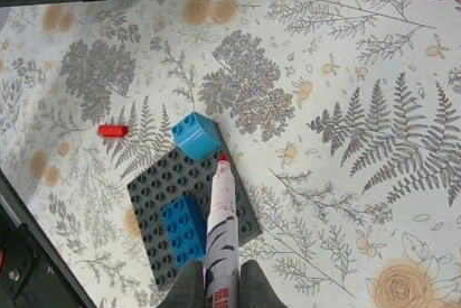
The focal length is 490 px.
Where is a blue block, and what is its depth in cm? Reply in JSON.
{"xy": [196, 137], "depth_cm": 45.8}
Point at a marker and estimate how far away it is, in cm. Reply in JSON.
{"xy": [216, 277], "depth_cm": 12.3}
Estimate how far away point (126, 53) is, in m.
0.588
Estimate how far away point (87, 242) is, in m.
0.578
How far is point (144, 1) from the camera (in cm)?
58.4
